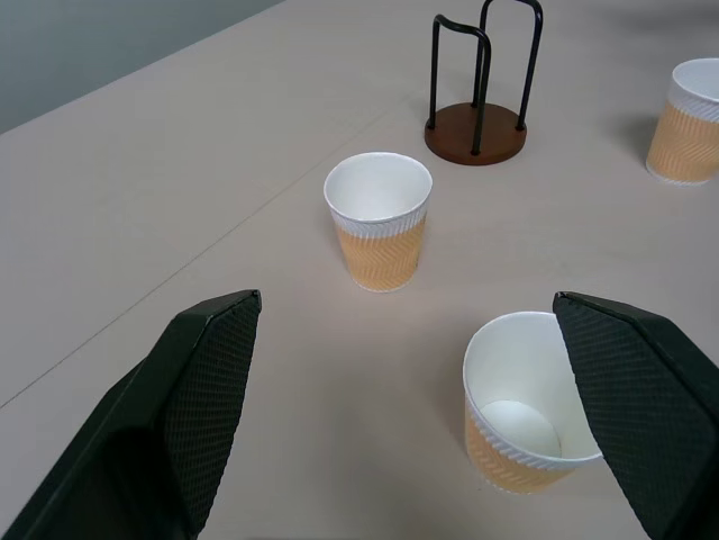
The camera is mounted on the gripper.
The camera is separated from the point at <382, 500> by 24.5 cm.
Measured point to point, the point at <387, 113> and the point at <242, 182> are 18.3 cm apart.
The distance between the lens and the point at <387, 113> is 50.1 cm.
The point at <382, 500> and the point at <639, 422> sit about 20.2 cm from each other.
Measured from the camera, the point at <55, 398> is 31.6 cm away.
